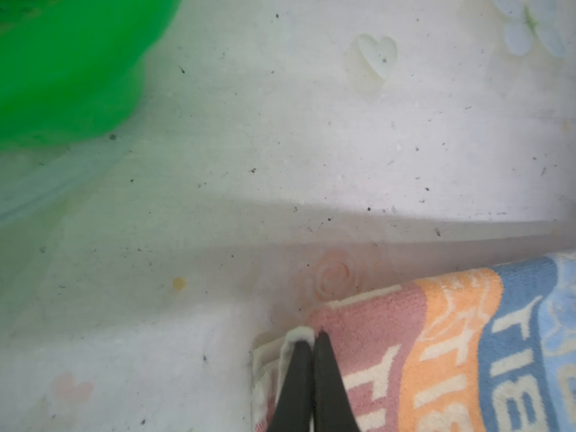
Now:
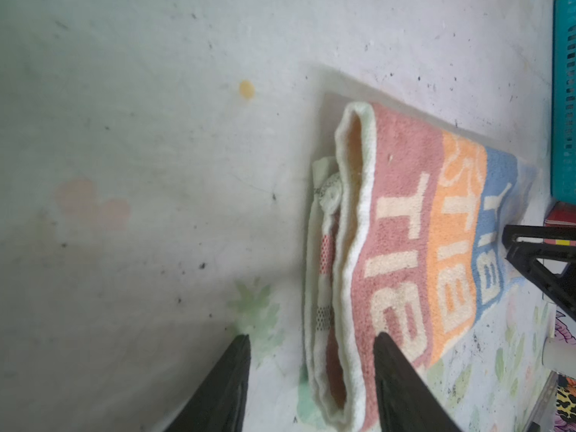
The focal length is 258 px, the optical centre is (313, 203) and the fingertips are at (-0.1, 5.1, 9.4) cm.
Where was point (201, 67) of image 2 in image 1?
[144, 280]
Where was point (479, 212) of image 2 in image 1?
[480, 340]
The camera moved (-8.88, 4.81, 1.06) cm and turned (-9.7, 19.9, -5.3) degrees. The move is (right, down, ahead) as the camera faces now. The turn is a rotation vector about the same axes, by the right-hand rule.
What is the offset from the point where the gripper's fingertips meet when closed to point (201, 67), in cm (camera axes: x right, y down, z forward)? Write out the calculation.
Match in image 1: (144, 280)
Lens distortion: small
Without the rotation = (144, 280) rotated by (9.7, -19.9, 5.3) degrees = (-27, 228)
Shift in x = -27 − 201 = -228 px
Pixels from centre = -27 − 313 = -340 px
Depth = (focal length × move right − pixels from centre × move ahead) ÷ shift = (258 × (-8.88) − (-340) × 1.06) ÷ (-228) = (-2291.04 − (-360.4)) ÷ (-228) = -1930.64 ÷ (-228) = 8.5 cm
Right of the camera ≈ -3.7 cm
Down from the camera ≈ -4.2 cm
From the fingertips = (right, down, depth) − fingertips = (-3.7, -4.2, 8.5) − (-0.1, 5.1, 9.4) = (-3.6, -9.3, -0.9) cm
Would closing now pinch that exact spot? no
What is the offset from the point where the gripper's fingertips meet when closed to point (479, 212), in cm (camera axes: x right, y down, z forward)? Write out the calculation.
Match in image 1: (480, 340)
Lens distortion: small
Without the rotation = (480, 340) rotated by (9.7, -19.9, 5.3) degrees = (358, 283)
Shift in x = 358 − 479 = -121 px
Pixels from centre = 358 − 313 = 45 px
Depth = (focal length × move right − pixels from centre × move ahead) ÷ shift = (258 × (-8.88) − 45 × 1.06) ÷ (-121) = (-2291.04 − 47.7) ÷ (-121) = -2338.74 ÷ (-121) = 19.3 cm
Right of the camera = (x − centre x) × depth ÷ focal length = (479 − 313) × 19.3 ÷ 258 = 12.4 cm
Down from the camera = (y − centre y) × depth ÷ focal length = (212 − 203) × 19.3 ÷ 258 = 0.7 cm
From the fingertips = (right, down, depth) − fingertips = (12.4, 0.7, 19.3) − (-0.1, 5.1, 9.4) = (12.5, -4.4, 9.9) cm
Would closing now pinch that exact spot? no
